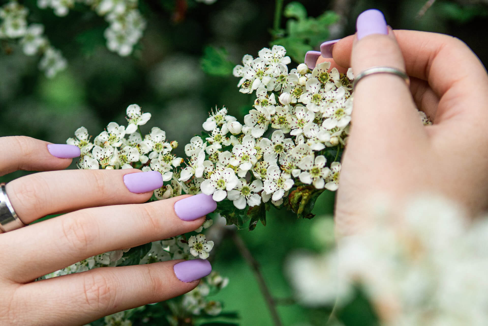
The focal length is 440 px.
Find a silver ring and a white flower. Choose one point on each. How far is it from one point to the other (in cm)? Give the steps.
Silver ring: at (381, 71), depth ≈ 16.0 cm
White flower: at (220, 184), depth ≈ 18.1 cm
Gap across the image ≈ 7.2 cm
Depth gap = 18.1 - 16.0 = 2.1 cm
Total distance = √(gap across the image² + depth gap²) = √(7.2² + 2.1²) = 7.5 cm
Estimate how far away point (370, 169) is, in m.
0.152
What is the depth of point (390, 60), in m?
0.162
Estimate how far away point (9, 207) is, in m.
0.177
